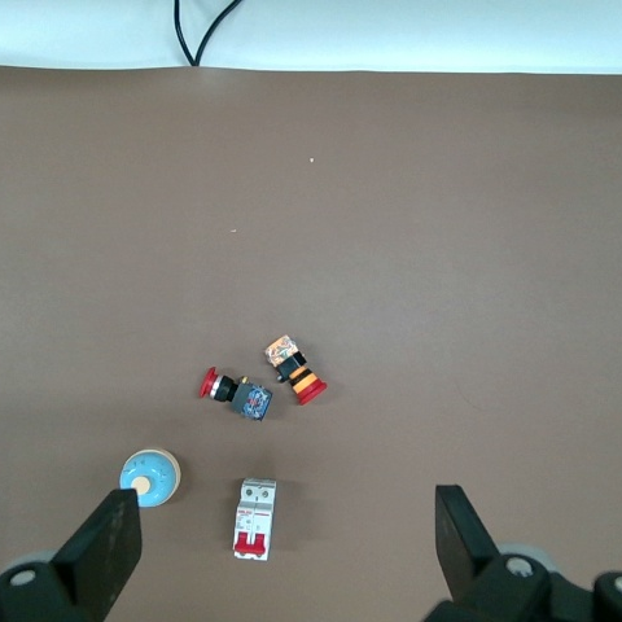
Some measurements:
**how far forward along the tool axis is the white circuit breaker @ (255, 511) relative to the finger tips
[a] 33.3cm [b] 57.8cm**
[a] 33.3cm

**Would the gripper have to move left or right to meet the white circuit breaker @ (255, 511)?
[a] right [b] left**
[b] left

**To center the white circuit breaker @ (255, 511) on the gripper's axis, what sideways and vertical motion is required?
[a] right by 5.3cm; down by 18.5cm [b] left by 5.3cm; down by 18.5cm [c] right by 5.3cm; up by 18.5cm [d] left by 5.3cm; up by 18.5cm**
[b] left by 5.3cm; down by 18.5cm

